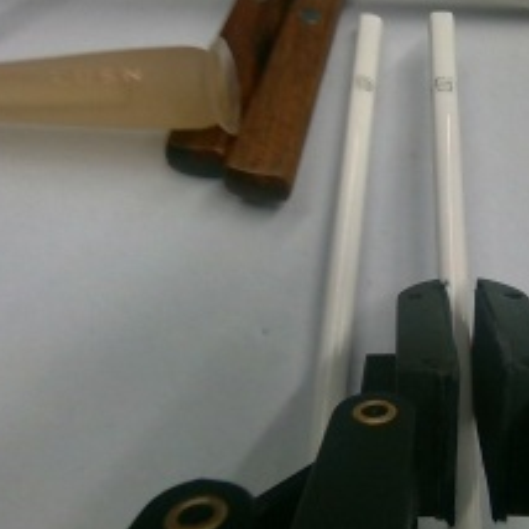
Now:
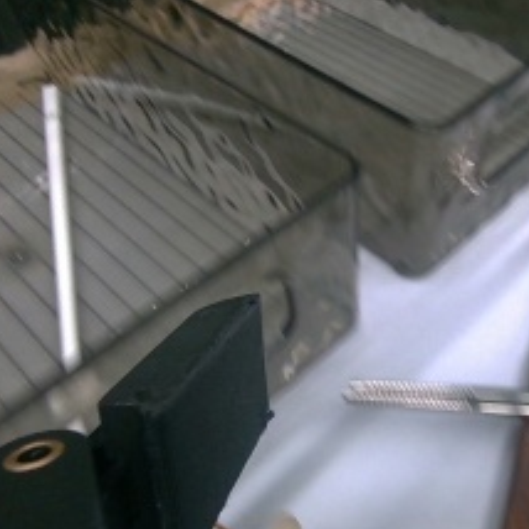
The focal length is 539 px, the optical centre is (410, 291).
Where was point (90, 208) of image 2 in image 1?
out of view
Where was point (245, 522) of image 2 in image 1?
out of view
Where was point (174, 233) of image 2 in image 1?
out of view
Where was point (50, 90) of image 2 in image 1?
out of view
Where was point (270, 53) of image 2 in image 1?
out of view
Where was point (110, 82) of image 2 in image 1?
out of view
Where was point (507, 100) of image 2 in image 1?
out of view
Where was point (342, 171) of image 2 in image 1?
out of view
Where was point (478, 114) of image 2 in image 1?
out of view
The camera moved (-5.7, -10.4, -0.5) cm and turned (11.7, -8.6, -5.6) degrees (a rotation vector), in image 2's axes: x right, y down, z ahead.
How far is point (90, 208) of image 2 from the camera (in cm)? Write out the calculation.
Match in image 1: out of view, so can't triangulate
Depth: about 24.3 cm
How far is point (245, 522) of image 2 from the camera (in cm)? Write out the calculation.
Match in image 1: out of view, so can't triangulate
Depth: about 16.7 cm
